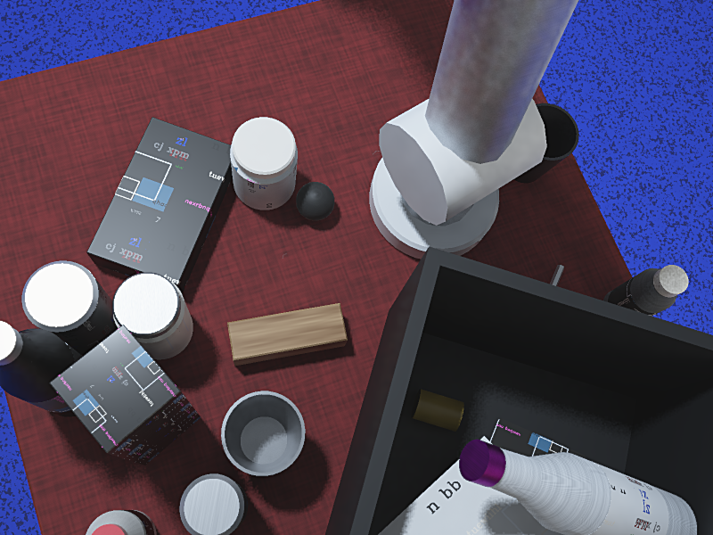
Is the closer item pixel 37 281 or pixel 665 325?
pixel 665 325

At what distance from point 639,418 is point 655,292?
143 millimetres

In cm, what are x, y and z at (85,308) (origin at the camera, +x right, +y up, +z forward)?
(-24.1, -3.6, 68.0)

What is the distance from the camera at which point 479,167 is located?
2.270ft

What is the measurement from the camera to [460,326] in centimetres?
77.1

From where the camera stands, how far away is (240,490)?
2.102ft

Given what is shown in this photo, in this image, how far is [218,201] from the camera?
83.3 cm

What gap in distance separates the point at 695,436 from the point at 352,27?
598 mm

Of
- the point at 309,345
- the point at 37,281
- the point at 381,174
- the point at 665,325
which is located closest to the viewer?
the point at 665,325

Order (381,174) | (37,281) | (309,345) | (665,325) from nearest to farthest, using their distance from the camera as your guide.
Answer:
(665,325) < (37,281) < (309,345) < (381,174)

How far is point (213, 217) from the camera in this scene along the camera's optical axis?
83.5 centimetres

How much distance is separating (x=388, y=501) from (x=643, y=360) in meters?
0.29

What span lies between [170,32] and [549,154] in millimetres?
1365

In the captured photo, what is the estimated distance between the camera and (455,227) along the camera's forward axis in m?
0.84

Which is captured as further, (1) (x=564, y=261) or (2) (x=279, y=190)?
(1) (x=564, y=261)

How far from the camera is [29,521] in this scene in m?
1.59

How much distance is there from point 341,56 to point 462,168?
312 mm

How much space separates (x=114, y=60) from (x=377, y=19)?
0.32 metres

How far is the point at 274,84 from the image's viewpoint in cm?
90.3

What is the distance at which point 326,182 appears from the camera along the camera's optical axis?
873 mm

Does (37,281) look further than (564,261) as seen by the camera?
No

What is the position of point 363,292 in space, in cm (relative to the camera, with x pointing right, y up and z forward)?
(0.7, -2.7, 84.0)

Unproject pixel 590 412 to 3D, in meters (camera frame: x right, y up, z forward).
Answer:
(0.252, -0.156, 0.825)
